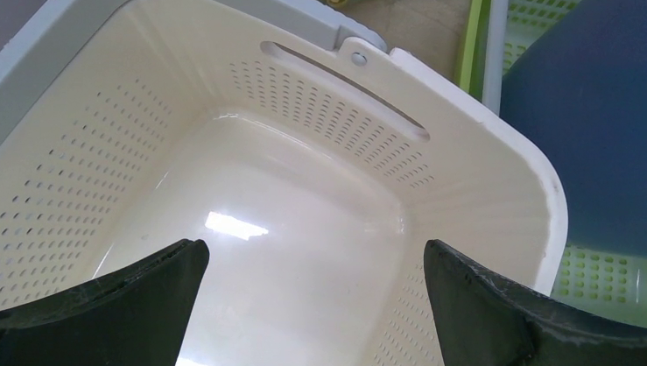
Prompt: What's the depth of pixel [539, 187] in this frame?
Response: 18.2 centimetres

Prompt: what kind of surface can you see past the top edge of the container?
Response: there's a bit of plain brownish-grey surface there, maybe a floor.

Prompt: hey which is further back, pixel [148, 293] or pixel [270, 319]
Response: Pixel [270, 319]

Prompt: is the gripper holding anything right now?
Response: no, there's nothing between its two black fingers.

Prompt: I'm trying to figure out if pixel [10, 198] or the basket @ [305, 207] is closer to the camera. Which?
Response: Pixel [10, 198]

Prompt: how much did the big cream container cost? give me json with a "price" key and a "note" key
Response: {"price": null, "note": "can't tell the price from the photo"}

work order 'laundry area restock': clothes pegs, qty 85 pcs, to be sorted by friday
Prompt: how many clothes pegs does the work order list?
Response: it lists 85 pcs.

Prompt: Give me the direct distance from pixel [148, 293] to the basket @ [305, 207].
Response: 25.6 centimetres

